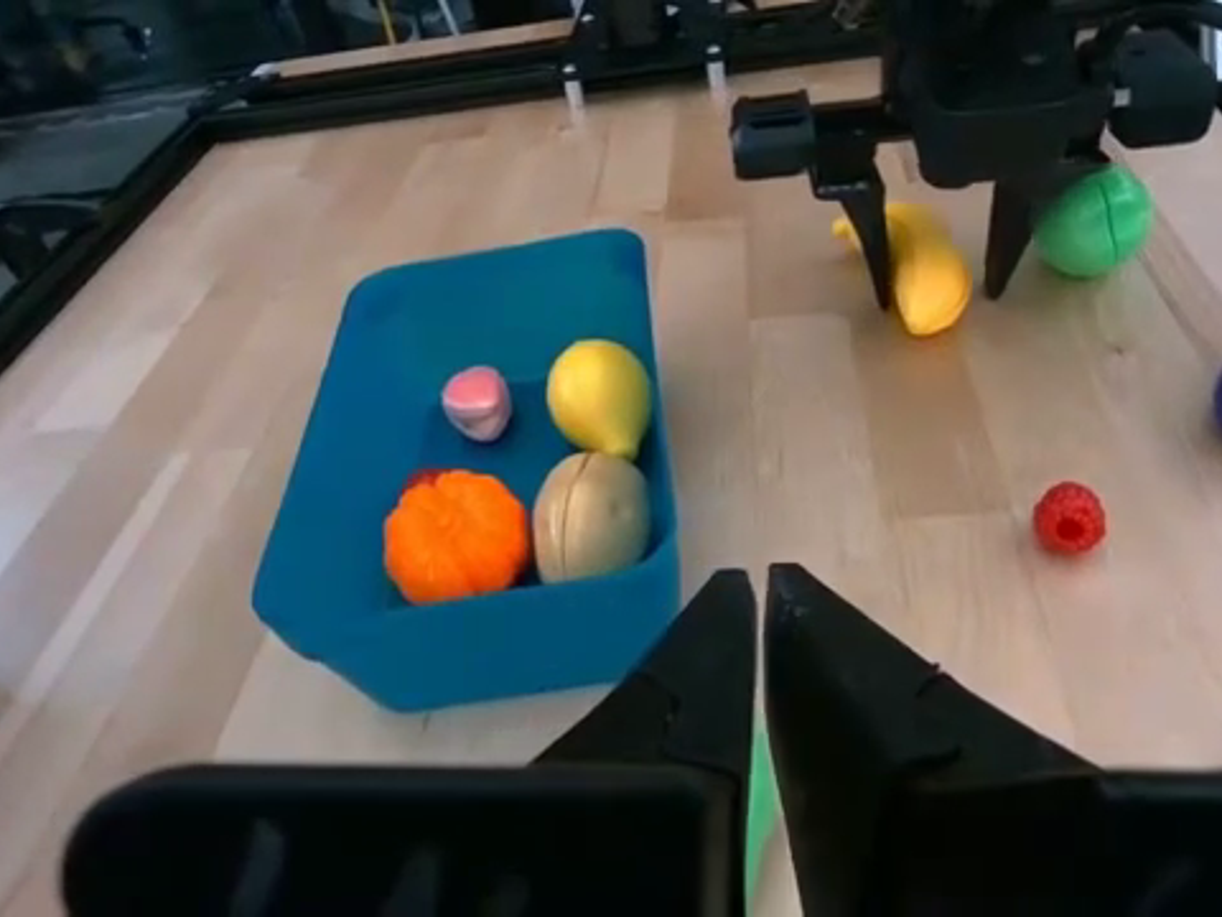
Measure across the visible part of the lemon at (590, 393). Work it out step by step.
True size ~ 4.2 cm
Endpoints: (547, 383), (649, 407)
Size in the image = sqrt((649 - 547)**2 + (407 - 383)**2) = 105 px
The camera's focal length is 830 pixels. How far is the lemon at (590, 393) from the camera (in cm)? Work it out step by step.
Distance from the camera = focal length * true size / size in the image = 830 * 4.2 / 105 = 33.2 cm
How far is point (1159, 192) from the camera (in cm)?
43.5
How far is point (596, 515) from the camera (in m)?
0.276
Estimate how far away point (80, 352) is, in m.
0.475
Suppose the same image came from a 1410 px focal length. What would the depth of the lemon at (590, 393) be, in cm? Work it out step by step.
Distance from the camera = focal length * true size / size in the image = 1410 * 4.2 / 105 = 56.4 cm
